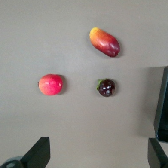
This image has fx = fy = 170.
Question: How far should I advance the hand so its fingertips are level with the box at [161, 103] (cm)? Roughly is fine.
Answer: 34 cm more.

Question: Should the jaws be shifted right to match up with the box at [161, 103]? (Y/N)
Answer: Y

